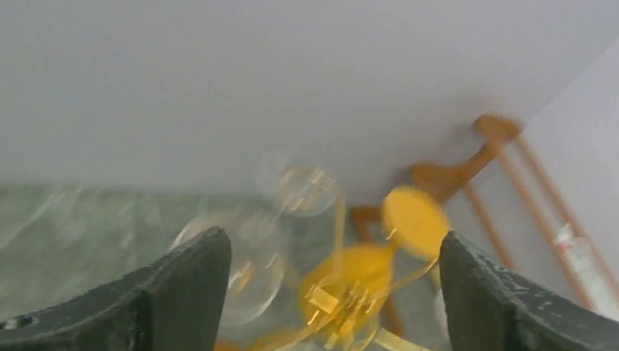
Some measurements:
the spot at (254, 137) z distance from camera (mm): 715
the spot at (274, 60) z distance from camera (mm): 612
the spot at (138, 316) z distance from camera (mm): 88
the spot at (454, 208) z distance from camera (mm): 893
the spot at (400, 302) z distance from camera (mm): 813
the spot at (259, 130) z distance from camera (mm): 706
